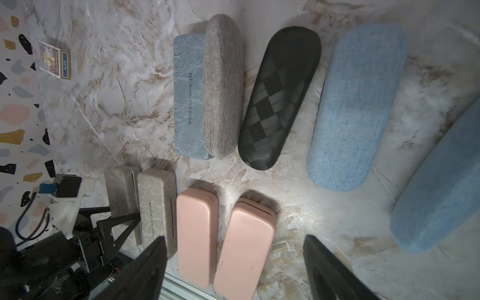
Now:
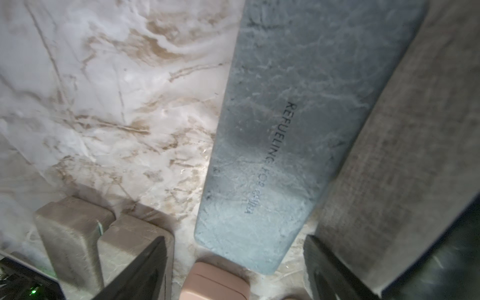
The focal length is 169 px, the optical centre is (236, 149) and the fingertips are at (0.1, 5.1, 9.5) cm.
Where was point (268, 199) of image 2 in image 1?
[194, 113]
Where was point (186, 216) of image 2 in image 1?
[179, 158]
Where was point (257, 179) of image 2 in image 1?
[189, 106]
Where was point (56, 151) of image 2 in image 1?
[122, 141]
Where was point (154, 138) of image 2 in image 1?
[161, 117]
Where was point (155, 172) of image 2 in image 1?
[163, 136]
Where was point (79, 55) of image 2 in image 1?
[133, 90]
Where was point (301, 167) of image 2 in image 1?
[199, 94]
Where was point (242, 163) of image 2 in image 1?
[183, 101]
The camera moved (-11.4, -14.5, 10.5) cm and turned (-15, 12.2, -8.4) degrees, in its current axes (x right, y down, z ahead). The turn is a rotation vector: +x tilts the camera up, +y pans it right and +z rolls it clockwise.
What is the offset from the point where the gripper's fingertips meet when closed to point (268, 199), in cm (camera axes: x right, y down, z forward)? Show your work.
Same point in image 1: (194, 113)
Lens distortion: small
With the camera's turn undone = (194, 113) rotated by (15, -12.2, 8.4) degrees = (157, 47)
Parallax in y = 47 - 199 = -152 px
Pixels from centre = 47 - 149 = -102 px
Depth = (focal length · move down - pixels from centre · move ahead) / parallax = (169 · (-14.5) - (-102) · 10.5) / (-152) = (-2450.5 - (-1071)) / (-152) = -1379.5 / (-152) = 9.1 cm
Right of the camera ≈ 1.7 cm
Down from the camera ≈ 2.5 cm
From the fingertips = (right, down, depth) - fingertips = (1.7, 2.5, 9.1) - (0.1, 5.1, 9.5) = (1.6, -2.6, -0.4) cm
Between the fingers? no
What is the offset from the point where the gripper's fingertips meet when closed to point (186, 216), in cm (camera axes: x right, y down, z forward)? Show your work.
Same point in image 1: (179, 158)
Lens distortion: small
With the camera's turn undone = (179, 158) rotated by (15, -12.2, 8.4) degrees = (135, 99)
Parallax in y = 99 - 216 = -117 px
Pixels from centre = 99 - 149 = -50 px
Depth = (focal length · move down - pixels from centre · move ahead) / parallax = (169 · (-14.5) - (-50) · 10.5) / (-117) = (-2450.5 - (-525)) / (-117) = -1925.5 / (-117) = 16.5 cm
Right of the camera ≈ -4.8 cm
Down from the camera ≈ 6.1 cm
From the fingertips = (right, down, depth) - fingertips = (-4.8, 6.1, 16.5) - (0.1, 5.1, 9.5) = (-4.9, 1.0, 7.0) cm
Between the fingers? no
